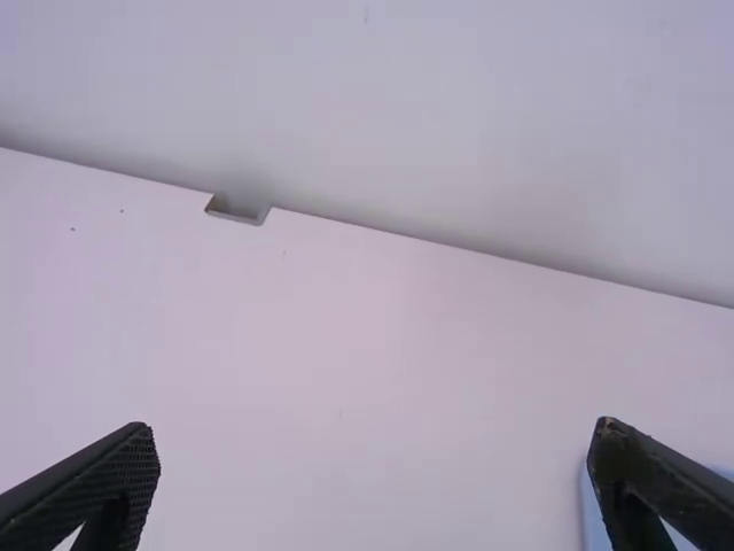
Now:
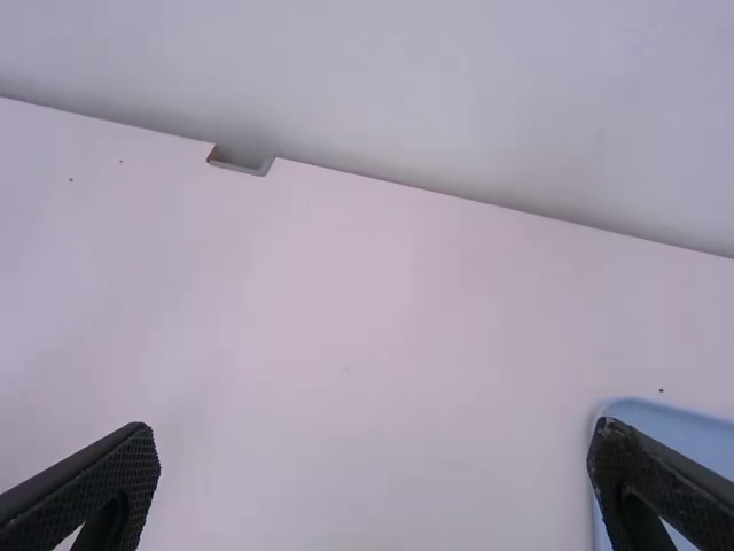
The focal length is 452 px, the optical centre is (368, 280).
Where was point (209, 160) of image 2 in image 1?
[207, 210]
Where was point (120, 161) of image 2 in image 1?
[119, 210]
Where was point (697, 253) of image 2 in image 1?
[683, 300]
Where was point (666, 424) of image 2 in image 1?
hidden
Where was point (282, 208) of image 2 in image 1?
[278, 257]
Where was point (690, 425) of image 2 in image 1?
hidden
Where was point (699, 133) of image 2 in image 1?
[677, 189]
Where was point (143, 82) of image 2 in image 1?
[145, 135]
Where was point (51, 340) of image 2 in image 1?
[42, 392]
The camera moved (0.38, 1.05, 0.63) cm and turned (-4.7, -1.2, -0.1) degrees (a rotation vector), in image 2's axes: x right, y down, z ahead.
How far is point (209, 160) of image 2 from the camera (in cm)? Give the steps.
Match in image 1: (207, 210)
Lens distortion: small
Without the rotation = (207, 210) rotated by (4.7, 1.2, 0.1) degrees = (215, 172)
Disparity in y = 172 - 160 = 12 px
Pixels from centre = 172 - 280 = -108 px
Depth = (focal length · move down - pixels from centre · move ahead) / disparity = (452 · 1.05 - (-108) · 0.63) / 12 = (474.6 - (-68.04)) / 12 = 542.64 / 12 = 45.2 cm
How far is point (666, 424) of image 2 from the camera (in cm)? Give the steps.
Match in image 1: hidden, so can't triangulate
Depth ≈ 33.4 cm
